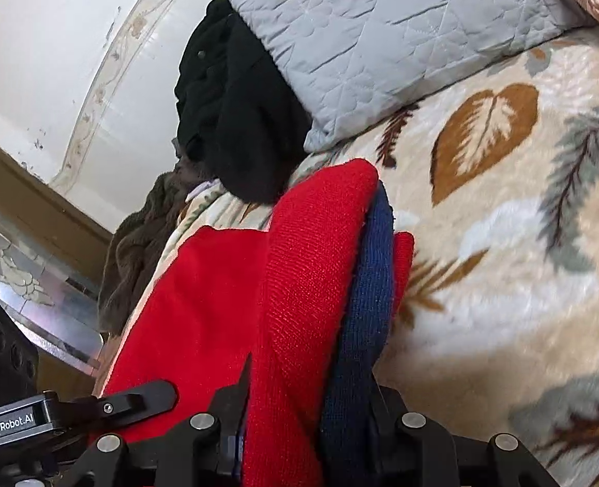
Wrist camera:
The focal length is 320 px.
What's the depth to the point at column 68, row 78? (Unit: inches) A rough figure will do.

approx. 30 inches

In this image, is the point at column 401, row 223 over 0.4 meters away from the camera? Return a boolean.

false

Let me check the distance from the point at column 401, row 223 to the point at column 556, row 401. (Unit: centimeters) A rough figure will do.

approx. 19 centimeters

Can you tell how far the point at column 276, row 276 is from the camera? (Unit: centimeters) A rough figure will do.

approx. 11 centimeters

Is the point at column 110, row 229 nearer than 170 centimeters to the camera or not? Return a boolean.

true

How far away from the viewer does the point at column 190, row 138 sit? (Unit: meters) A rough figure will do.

approx. 0.60 meters

